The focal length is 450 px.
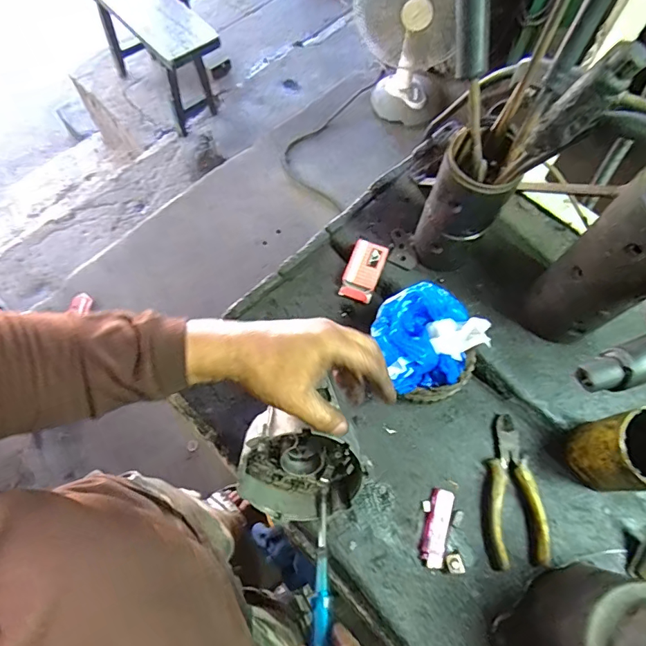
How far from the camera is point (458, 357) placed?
492 mm

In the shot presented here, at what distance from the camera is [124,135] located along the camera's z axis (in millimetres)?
2340

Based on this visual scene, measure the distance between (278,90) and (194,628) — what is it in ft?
7.869

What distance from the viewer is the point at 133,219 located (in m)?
1.927

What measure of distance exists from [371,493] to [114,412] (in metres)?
1.008

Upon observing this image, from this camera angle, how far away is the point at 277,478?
471 millimetres

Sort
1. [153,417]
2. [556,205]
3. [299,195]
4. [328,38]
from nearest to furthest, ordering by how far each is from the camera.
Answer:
[556,205] → [153,417] → [299,195] → [328,38]

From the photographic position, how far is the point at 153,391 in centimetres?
36.1

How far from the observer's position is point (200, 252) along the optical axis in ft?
5.359

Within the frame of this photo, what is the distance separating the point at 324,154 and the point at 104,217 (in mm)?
999

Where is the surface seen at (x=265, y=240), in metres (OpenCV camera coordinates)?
(-0.207, -0.300, 1.622)

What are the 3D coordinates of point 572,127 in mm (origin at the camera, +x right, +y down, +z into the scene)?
(197, -155, 354)

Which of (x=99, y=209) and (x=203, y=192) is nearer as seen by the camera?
(x=203, y=192)

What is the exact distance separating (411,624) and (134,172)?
209.2 cm

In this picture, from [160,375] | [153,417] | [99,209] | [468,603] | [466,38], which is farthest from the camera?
[99,209]

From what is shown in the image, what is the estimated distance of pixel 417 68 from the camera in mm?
1737

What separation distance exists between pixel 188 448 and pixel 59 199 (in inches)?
64.38

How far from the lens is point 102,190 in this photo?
2.033 m

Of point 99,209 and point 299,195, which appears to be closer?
point 299,195

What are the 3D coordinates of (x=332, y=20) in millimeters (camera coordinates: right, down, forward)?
(51, -1668, 2464)

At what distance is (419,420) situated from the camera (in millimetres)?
537

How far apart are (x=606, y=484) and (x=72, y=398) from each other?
507 millimetres

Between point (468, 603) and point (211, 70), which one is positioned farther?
point (211, 70)
